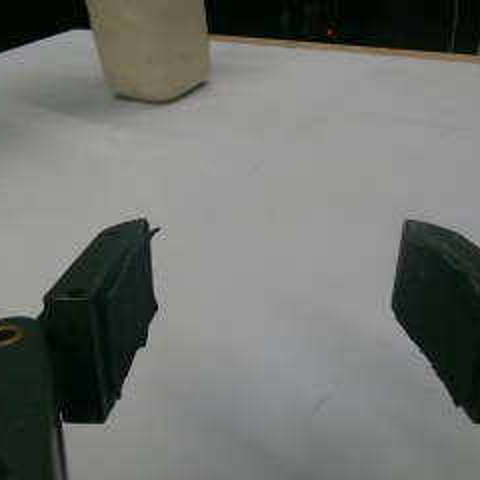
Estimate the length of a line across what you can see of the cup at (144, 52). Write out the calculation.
Real size ≈ 9.5 cm
Opposite edges: (99, 52), (209, 52)
Size in the image = 209 - 99 = 110 px
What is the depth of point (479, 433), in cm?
13.2
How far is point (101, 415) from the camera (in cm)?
7.5
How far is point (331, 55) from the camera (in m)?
0.455
